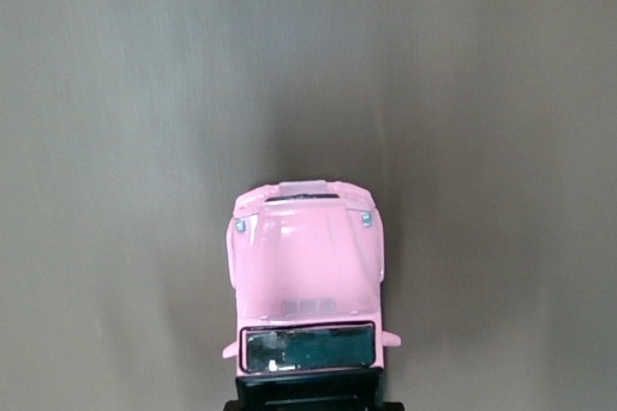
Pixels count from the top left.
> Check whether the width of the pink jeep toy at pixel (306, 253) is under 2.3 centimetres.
no
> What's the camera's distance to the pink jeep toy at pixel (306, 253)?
5.4 inches
